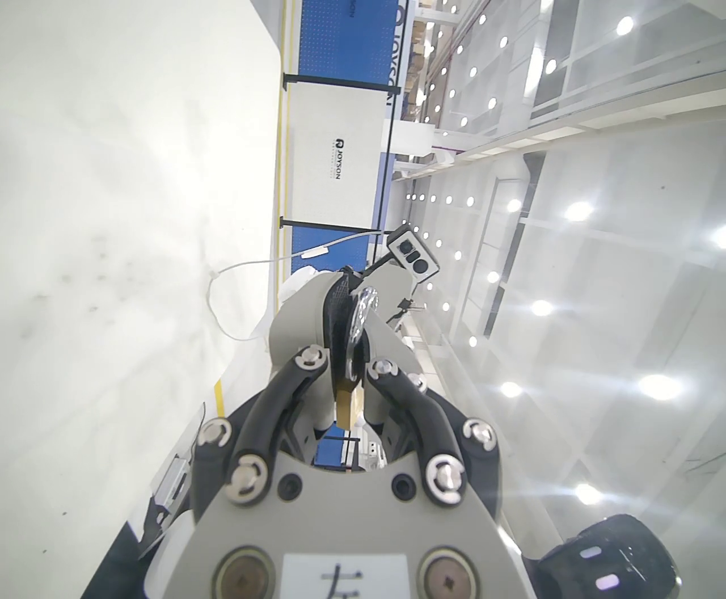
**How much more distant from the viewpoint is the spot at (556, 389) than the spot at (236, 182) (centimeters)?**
647.6

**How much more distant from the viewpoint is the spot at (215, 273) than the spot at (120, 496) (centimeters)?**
14.5

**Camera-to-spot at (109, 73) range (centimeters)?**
17.7

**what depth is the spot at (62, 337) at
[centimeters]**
17.8

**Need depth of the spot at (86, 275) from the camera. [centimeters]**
19.1

